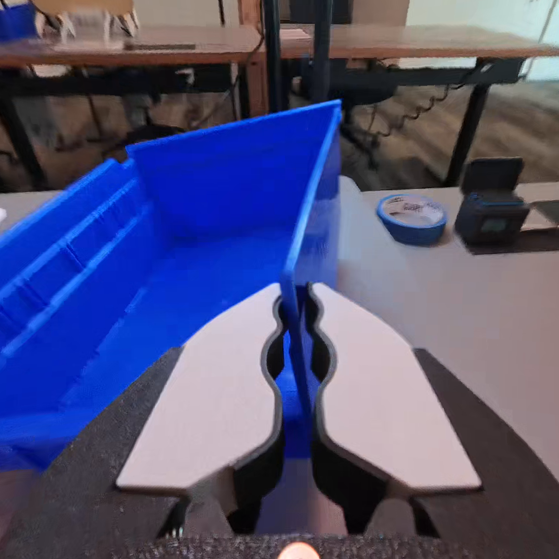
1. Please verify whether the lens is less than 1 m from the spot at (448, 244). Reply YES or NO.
YES
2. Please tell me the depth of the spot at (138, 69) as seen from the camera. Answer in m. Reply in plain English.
The spot at (138, 69) is at a depth of 1.51 m.
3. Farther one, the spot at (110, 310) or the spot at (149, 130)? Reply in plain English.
Of the spot at (110, 310) and the spot at (149, 130), the camera is farther from the spot at (149, 130).
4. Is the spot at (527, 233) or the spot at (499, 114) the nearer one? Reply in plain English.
Checking the spot at (527, 233) against the spot at (499, 114), the one with less depth is the spot at (527, 233).
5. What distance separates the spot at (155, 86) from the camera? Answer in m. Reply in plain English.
The camera is separated from the spot at (155, 86) by 1.50 m.
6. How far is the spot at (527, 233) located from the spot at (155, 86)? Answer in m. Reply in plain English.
The 3D distance between the spot at (527, 233) and the spot at (155, 86) comes to 1.45 m.
